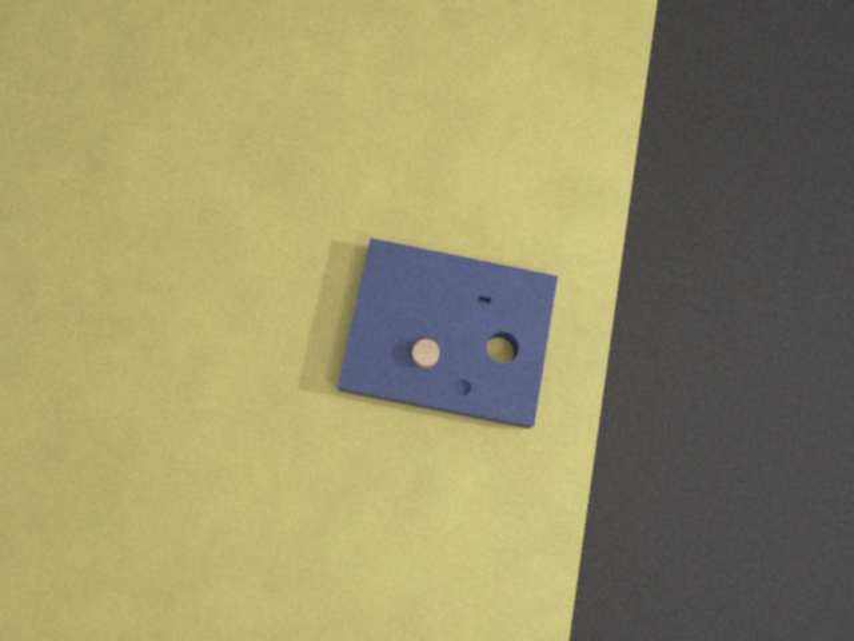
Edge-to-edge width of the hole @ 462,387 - 1.7 cm
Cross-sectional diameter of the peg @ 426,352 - 2.6 cm
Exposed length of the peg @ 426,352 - 1.7 cm
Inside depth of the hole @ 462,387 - 0.6 cm
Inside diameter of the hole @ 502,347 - 3.2 cm
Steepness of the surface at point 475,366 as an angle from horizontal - 0 deg
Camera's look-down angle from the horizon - 77 deg
